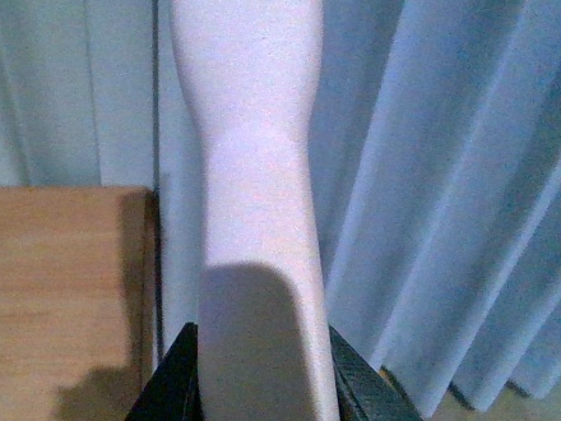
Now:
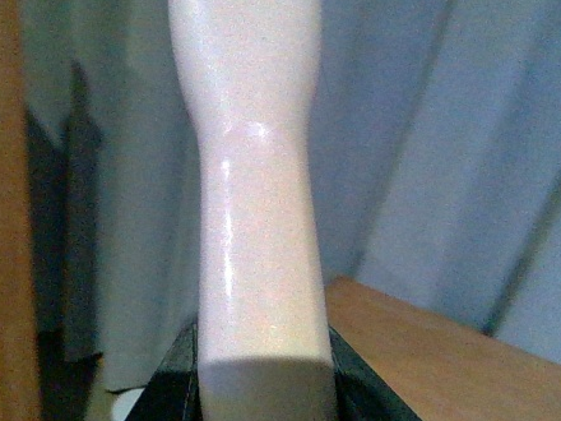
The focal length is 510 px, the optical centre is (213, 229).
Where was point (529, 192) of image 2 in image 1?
out of view
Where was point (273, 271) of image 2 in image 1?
moved
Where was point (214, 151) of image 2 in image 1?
moved
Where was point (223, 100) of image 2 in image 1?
moved
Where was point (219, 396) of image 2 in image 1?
moved
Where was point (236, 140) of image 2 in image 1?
moved
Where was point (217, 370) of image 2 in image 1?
moved
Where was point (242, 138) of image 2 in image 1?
moved
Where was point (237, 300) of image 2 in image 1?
moved
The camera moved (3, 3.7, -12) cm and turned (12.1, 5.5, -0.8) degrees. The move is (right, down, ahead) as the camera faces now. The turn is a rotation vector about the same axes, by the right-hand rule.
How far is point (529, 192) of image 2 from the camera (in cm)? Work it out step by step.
Match in image 1: out of view, so can't triangulate
Depth by eye ≈ 59.8 cm
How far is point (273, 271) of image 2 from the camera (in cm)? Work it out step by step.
Match in image 1: it moved, so can't triangulate
Depth by eye ≈ 8.6 cm
